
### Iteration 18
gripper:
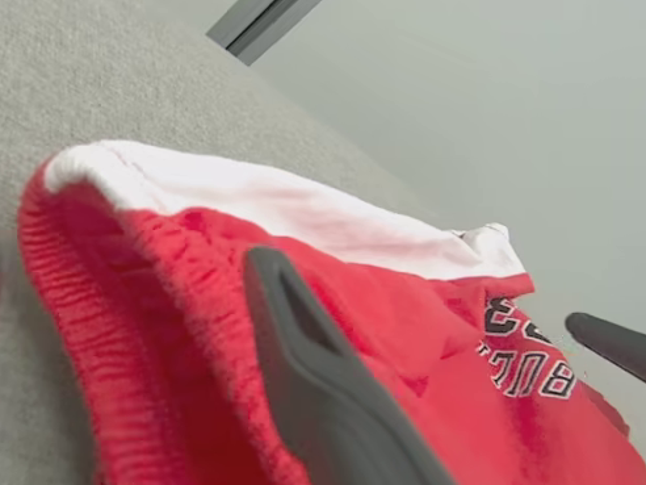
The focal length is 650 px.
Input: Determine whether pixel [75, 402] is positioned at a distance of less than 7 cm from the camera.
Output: No

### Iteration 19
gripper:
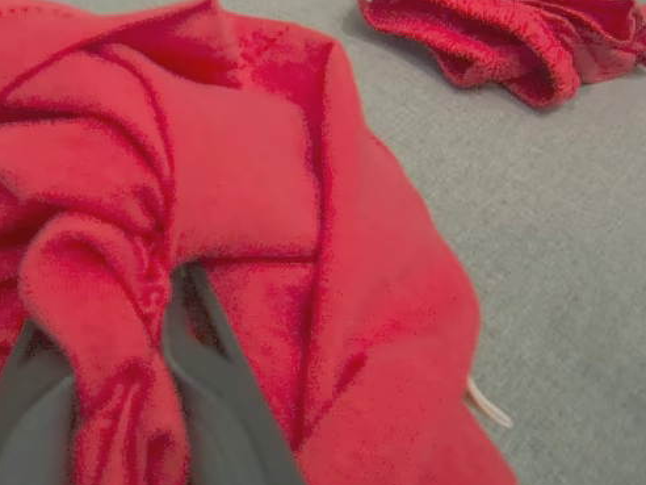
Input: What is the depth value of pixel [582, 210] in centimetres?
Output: 33.5 cm
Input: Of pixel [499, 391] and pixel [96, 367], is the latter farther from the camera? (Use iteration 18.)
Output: No

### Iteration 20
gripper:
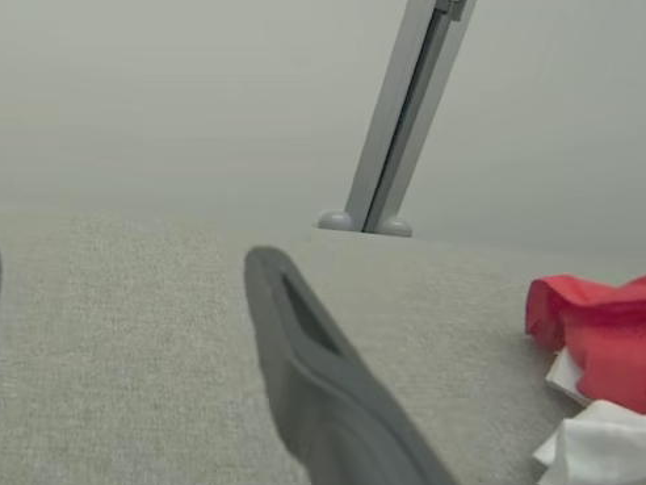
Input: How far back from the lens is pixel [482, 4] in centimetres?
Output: 69.9 cm
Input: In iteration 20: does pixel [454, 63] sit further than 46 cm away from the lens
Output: Yes
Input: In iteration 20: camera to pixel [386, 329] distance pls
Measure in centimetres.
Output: 35.3 cm
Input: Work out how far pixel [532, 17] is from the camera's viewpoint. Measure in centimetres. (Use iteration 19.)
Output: 36.4 cm
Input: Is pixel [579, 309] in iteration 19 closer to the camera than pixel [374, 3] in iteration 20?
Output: Yes
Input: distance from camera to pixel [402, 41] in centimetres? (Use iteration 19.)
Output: 37.5 cm
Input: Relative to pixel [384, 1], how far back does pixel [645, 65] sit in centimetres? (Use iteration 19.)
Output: 7.0 cm
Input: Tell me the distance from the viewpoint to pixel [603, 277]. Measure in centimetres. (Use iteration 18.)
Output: 104.6 cm
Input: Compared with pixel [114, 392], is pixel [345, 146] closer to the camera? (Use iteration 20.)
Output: No
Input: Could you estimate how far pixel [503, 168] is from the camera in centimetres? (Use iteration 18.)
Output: 85.9 cm
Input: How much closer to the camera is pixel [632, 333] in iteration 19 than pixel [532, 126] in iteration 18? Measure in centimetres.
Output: 52.0 cm
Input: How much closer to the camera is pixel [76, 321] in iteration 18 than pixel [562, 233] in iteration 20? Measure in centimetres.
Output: 73.6 cm
